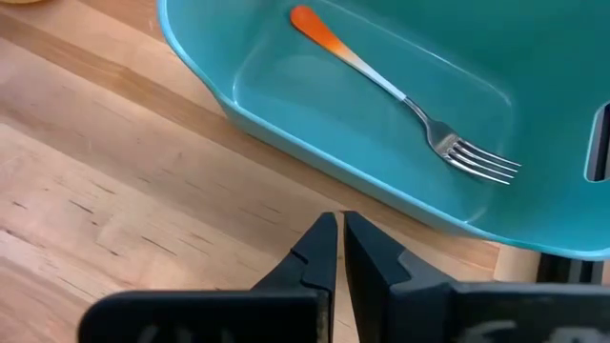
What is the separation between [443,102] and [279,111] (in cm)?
11.0

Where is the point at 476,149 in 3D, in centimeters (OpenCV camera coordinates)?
(10.5, -1.4, 19.4)

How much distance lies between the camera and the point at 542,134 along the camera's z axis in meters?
0.178

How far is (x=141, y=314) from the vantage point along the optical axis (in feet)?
0.113

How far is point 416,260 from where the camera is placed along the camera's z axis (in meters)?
0.068

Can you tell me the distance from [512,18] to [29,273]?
297 millimetres

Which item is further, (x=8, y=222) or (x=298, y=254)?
(x=8, y=222)

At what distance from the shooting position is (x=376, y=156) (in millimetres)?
189

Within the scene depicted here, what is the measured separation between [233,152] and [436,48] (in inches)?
6.14

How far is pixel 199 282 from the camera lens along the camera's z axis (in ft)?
0.518

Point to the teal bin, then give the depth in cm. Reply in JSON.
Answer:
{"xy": [287, 115], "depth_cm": 18.9}

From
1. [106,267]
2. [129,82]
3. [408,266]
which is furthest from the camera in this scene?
[129,82]

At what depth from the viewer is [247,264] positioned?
163mm

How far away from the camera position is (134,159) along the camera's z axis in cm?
17.3

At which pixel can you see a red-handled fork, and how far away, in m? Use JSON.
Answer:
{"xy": [398, 94], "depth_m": 0.201}

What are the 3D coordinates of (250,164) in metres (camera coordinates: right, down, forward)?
(-0.035, -0.004, 0.179)

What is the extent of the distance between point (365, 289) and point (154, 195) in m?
0.137

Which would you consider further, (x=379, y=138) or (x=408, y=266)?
(x=379, y=138)

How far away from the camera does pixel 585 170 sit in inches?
5.66
